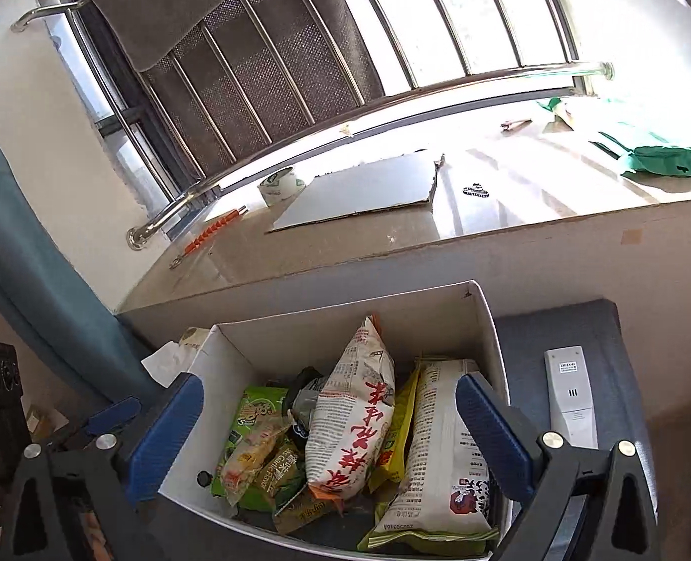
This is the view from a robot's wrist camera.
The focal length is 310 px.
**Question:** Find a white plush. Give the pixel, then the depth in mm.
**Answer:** There isn't a white plush in this view.

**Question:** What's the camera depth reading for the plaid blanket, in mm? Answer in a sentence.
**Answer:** No plaid blanket in view, so I can't say.

